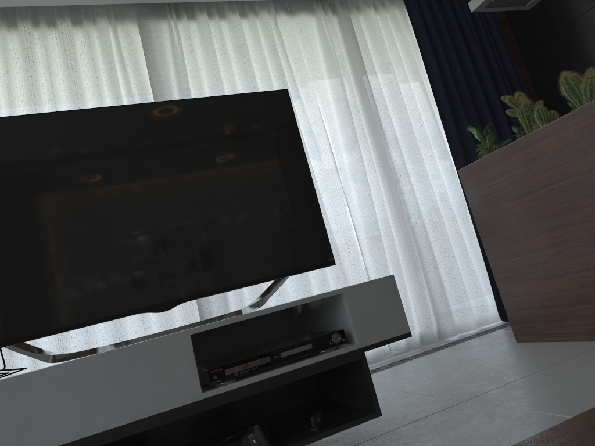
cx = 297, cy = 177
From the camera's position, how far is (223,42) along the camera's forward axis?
11.5 feet

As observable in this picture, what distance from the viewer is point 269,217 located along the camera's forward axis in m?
1.82

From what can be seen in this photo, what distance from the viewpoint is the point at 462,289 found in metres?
3.50

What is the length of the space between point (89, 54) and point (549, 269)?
2869mm

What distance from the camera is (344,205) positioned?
11.3 feet

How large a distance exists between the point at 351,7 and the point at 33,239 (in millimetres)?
3107

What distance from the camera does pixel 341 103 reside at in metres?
3.64

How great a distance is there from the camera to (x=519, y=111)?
2.50 metres

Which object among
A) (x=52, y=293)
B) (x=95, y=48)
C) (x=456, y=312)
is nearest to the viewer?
(x=52, y=293)

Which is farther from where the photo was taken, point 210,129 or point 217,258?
point 210,129

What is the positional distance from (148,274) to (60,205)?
0.35 meters

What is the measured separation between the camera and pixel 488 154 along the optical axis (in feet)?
9.02

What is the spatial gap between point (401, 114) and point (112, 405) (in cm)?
296

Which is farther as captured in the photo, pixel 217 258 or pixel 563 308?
pixel 563 308

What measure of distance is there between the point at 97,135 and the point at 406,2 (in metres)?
3.14

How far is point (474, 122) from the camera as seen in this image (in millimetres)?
3946

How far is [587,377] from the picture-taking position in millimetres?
1766

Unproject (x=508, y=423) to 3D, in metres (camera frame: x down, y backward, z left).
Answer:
(0.73, -1.53, -0.63)

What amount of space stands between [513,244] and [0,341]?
7.42 ft

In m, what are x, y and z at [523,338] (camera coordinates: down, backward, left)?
(0.84, -2.65, -1.17)

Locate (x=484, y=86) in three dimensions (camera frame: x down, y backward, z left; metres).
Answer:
(-0.72, -4.11, -1.50)

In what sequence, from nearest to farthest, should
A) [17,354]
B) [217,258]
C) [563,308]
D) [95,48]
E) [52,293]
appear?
[52,293]
[217,258]
[563,308]
[17,354]
[95,48]
